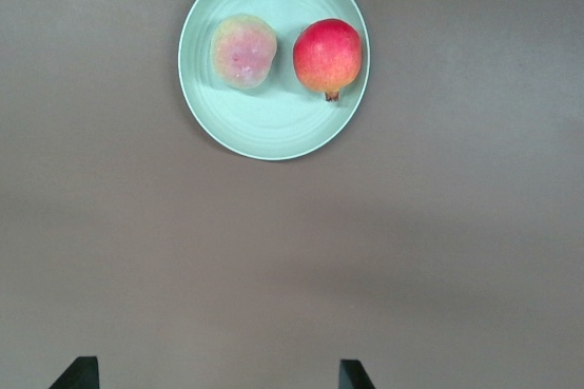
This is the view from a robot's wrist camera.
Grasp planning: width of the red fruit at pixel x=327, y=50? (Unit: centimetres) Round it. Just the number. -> 7
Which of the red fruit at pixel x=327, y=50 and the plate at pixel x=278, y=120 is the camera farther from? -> plate
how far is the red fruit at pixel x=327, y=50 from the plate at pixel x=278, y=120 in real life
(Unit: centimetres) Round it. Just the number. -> 11
